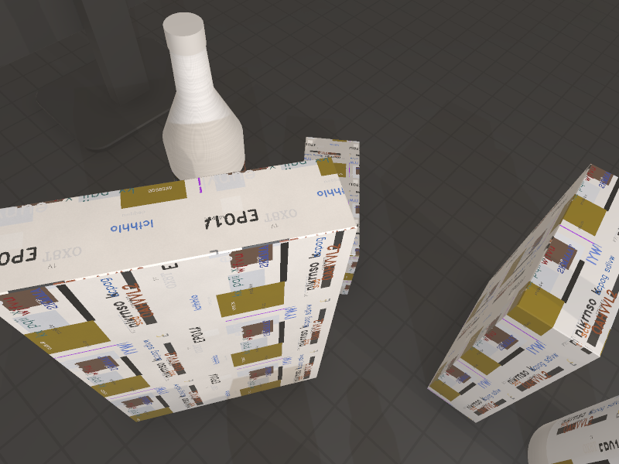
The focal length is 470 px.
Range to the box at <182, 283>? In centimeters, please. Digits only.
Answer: 26.1
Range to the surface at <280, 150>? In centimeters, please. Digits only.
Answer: 69.1
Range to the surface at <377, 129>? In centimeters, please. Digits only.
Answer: 72.6
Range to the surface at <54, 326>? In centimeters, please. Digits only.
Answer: 26.6
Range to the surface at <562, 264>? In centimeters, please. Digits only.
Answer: 34.4
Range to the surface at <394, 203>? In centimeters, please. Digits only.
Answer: 65.1
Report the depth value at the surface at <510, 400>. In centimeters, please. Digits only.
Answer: 42.2
